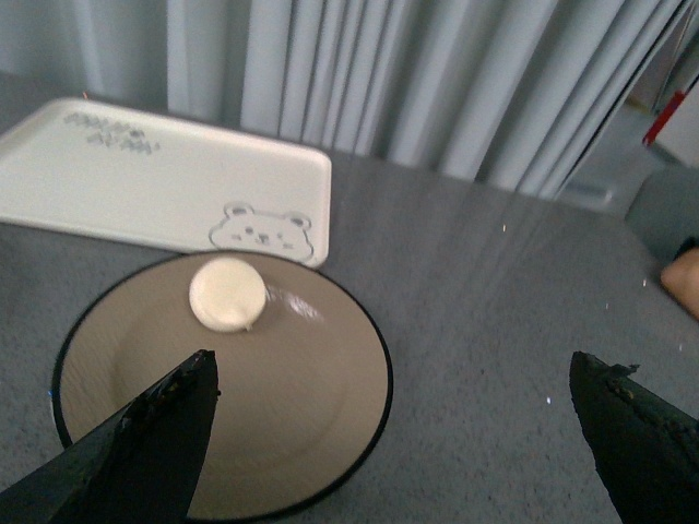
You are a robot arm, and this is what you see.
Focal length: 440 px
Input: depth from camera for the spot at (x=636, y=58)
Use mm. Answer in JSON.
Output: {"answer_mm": 582}
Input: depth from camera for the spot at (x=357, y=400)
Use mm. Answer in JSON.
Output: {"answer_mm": 310}
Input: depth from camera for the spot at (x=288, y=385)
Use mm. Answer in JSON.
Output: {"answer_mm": 326}
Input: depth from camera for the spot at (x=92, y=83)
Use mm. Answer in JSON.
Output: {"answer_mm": 633}
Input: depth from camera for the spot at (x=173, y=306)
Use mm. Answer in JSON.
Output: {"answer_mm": 341}
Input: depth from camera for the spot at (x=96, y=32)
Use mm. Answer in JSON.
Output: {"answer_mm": 575}
